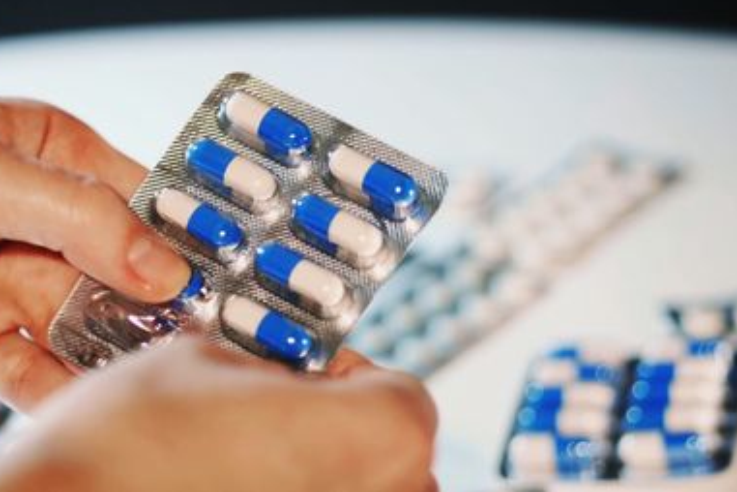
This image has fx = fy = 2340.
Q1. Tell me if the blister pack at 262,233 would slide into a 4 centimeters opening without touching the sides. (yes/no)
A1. No.

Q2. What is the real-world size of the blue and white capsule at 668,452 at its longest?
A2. 2 centimeters.

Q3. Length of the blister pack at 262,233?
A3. 8 centimeters.

